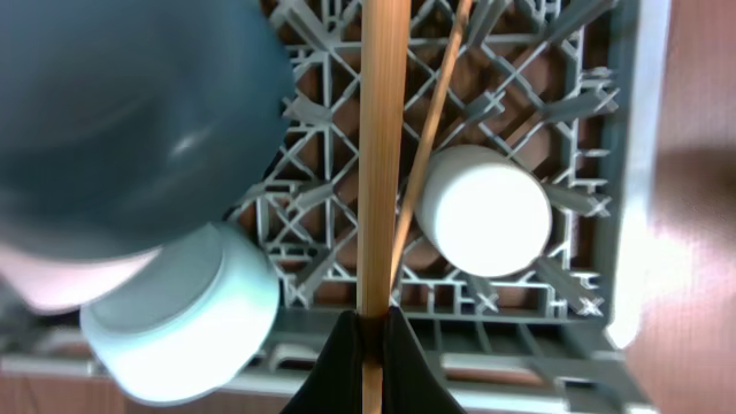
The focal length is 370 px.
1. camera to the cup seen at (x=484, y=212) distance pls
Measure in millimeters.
That's 183 millimeters.
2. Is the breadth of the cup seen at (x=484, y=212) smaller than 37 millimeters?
No.
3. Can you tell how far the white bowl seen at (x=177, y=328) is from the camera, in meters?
Somewhere near 0.205 meters.
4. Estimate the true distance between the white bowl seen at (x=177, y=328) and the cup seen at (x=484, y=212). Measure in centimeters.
roughly 17.6 centimeters
